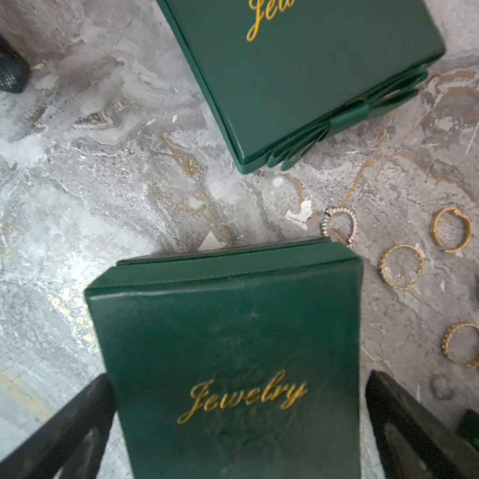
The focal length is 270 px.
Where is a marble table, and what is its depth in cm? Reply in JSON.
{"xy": [1, 248], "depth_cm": 13.4}
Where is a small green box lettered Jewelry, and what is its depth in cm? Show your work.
Location: (228, 332)
Edge pixels: (103, 358), (359, 358)
Apparent size = 359 − 103 = 256 px
True size ≈ 8.0 cm
Distance = focal length × true size ÷ apparent size = 270 × 8.0 ÷ 256 = 8.4 cm
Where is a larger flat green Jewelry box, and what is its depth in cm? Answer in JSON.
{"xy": [300, 74], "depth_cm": 9.7}
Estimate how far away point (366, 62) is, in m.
0.10
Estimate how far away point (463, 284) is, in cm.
13.3
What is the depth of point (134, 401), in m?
0.09
